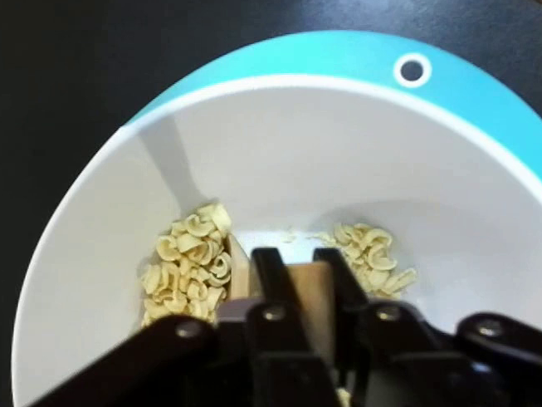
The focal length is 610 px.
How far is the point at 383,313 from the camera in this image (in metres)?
0.129

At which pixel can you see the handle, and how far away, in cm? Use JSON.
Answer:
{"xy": [314, 298], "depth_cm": 14.9}

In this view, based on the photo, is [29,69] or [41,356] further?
[29,69]

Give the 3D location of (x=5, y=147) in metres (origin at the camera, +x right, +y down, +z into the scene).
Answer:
(-0.219, -0.047, 0.481)

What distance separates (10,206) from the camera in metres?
0.482

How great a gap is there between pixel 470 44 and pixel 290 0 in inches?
4.87

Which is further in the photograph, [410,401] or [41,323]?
[41,323]

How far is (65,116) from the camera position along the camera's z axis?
47.3 cm

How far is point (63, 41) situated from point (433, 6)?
0.273m

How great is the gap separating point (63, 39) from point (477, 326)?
1.412 ft

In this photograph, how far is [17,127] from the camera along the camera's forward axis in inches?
18.88

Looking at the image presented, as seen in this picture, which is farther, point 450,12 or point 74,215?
point 450,12

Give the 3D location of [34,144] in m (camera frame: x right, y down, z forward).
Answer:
(-0.192, -0.048, 0.478)

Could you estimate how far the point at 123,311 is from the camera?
37.7cm

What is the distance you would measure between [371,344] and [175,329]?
0.125ft

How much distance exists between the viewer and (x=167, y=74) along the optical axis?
1.507 feet

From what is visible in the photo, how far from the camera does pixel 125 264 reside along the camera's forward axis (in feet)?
1.204

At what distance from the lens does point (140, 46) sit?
1.516 feet
